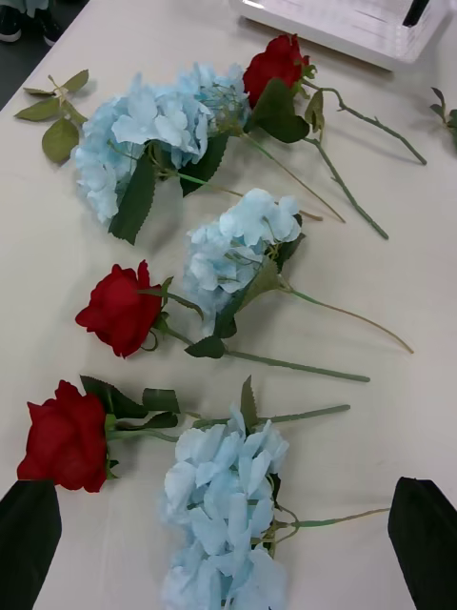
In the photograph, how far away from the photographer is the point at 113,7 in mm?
611

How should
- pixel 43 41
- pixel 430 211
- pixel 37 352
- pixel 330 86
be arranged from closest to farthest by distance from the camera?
pixel 37 352
pixel 430 211
pixel 330 86
pixel 43 41

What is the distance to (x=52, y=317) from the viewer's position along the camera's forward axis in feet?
1.247

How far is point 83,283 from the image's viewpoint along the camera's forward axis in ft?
1.316

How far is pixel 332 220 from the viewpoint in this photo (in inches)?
19.95

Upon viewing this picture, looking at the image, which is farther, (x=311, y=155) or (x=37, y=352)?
(x=311, y=155)

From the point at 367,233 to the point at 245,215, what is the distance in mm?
210

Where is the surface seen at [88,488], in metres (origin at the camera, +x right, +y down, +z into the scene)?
(-0.116, 0.153, 0.309)

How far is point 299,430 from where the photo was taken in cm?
38.0

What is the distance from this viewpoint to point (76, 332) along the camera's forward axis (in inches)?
14.91

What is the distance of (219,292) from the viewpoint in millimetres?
366

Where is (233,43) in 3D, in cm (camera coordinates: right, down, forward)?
(1.2, -44.9, 63.4)

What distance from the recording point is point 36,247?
1.339ft

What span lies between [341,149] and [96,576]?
23.82 inches

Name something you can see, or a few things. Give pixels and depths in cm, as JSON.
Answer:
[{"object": "blue flower", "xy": [224, 504], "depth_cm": 24.8}]

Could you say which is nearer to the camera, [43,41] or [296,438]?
[296,438]

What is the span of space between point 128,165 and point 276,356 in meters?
0.266

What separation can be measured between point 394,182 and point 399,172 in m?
0.024
